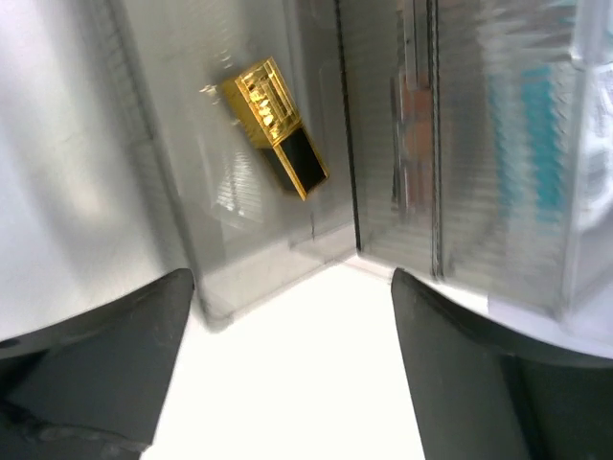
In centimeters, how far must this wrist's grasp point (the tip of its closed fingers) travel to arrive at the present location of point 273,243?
10.1

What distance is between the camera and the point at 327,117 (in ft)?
0.829

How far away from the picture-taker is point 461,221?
6.42 inches

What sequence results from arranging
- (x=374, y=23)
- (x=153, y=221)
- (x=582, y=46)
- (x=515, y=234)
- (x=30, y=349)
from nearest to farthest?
(x=30, y=349) → (x=582, y=46) → (x=515, y=234) → (x=374, y=23) → (x=153, y=221)

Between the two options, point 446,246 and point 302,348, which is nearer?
point 446,246

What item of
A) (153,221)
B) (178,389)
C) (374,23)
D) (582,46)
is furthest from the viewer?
(178,389)

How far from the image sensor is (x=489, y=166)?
0.476ft

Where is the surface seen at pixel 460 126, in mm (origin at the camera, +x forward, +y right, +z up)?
(151, 62, 44)

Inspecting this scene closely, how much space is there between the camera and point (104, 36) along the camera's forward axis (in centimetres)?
17.0

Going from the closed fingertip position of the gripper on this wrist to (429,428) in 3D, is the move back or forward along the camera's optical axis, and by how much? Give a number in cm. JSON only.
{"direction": "back", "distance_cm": 4.4}

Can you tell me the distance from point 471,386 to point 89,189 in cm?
17.9

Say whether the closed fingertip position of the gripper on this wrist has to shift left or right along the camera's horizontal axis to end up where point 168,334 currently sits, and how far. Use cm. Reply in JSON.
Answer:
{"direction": "left", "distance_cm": 4.0}

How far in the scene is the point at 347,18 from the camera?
18.6cm

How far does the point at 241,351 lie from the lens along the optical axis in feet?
0.817

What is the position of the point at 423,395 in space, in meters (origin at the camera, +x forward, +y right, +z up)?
(0.109, 0.034, -0.047)

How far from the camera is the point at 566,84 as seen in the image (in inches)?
4.60

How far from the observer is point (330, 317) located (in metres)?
0.295

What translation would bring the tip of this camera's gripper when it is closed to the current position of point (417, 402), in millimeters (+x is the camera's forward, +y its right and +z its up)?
(-34, 41, -35)

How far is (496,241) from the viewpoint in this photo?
151 mm

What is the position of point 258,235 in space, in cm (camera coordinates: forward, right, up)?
(24.0, -3.1, 0.0)

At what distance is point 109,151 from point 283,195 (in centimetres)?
10.5

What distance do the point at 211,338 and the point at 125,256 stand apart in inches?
2.95

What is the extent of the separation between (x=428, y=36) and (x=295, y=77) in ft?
0.335

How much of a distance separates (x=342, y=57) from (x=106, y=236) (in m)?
0.151

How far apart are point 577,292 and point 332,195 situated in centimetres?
16.3

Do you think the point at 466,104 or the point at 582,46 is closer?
the point at 582,46

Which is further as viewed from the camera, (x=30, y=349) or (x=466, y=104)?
(x=466, y=104)
